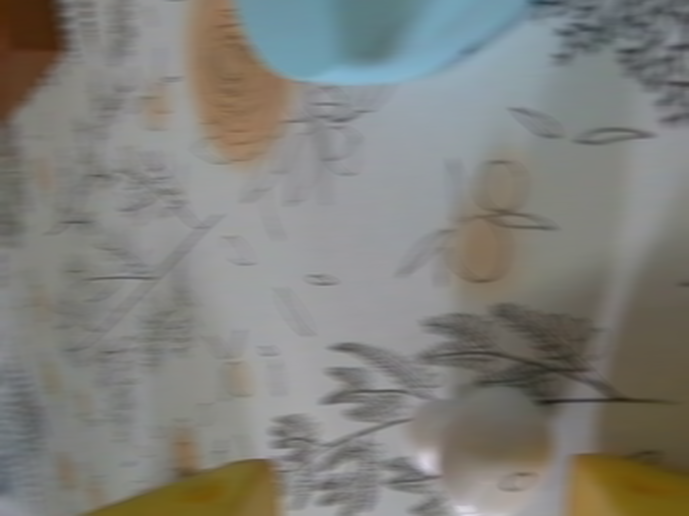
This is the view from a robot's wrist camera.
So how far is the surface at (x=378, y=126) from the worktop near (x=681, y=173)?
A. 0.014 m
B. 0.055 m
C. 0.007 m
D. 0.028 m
B.
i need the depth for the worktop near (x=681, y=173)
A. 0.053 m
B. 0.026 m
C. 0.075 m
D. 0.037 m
C.
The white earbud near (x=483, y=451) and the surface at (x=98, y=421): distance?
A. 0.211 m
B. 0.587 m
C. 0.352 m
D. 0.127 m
A.
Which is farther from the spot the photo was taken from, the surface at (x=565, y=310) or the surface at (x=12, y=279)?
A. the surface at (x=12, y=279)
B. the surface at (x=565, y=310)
A.
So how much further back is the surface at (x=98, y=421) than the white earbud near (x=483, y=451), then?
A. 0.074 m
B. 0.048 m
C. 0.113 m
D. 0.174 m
D.
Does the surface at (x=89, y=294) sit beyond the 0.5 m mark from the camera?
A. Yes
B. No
B.
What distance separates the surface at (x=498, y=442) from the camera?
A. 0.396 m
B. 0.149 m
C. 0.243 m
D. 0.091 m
D.
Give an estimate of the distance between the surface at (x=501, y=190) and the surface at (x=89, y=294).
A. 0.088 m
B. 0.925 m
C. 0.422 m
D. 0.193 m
D.
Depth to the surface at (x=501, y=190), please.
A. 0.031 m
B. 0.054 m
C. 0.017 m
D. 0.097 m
D.
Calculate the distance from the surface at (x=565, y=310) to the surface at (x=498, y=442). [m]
0.021 m.
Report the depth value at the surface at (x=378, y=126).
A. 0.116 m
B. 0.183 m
A.
